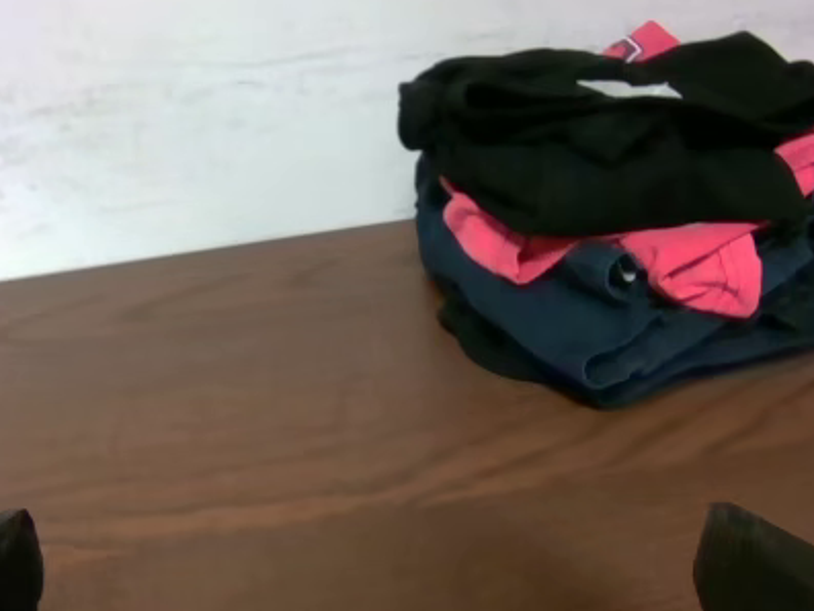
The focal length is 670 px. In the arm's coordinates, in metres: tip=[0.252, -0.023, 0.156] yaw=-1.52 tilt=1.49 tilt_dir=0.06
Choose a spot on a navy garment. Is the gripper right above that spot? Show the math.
Navy garment: pixel (581, 333)
Spot straight below the gripper: below the image
Error right in the image ≈ 0.097 m
Error up in the image ≈ 0.232 m
Image right, in the arm's axes = (cos(yaw), sin(yaw)) = (cos(-1.52), sin(-1.52)) = (0.051, -0.999)
Image up, in the arm's axes = (-sin(yaw), cos(yaw)) = (0.999, 0.051)
Move = error right · image right + error up · image up = 0.097 · (0.051, -0.999) + 0.232 · (0.999, 0.051) = (0.237, -0.085) m
Target = tip + move = (0.252, -0.023) + (0.237, -0.085) = (0.489, -0.108) m
Distance to move = √(0.237² + (-0.085)²) = 0.252 m
Lined up (within 0.02 m)? 0.252 ≥ 0.02, so no
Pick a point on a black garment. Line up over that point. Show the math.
Black garment: pixel (581, 160)
Spot straight below the gripper: below the image
Error right in the image ≈ 0.107 m
Error up in the image ≈ 0.271 m
Image right, in the arm's axes = (cos(yaw), sin(yaw)) = (cos(-1.52), sin(-1.52)) = (0.051, -0.999)
Image up, in the arm's axes = (-sin(yaw), cos(yaw)) = (0.999, 0.051)
Move = error right · image right + error up · image up = 0.107 · (0.051, -0.999) + 0.271 · (0.999, 0.051) = (0.276, -0.093) m
Target = tip + move = (0.252, -0.023) + (0.276, -0.093) = (0.528, -0.116) m
Distance to move = √(0.276² + (-0.093)²) = 0.291 m
Already lined up (within 0.02 m)? 0.291 ≥ 0.02, so no
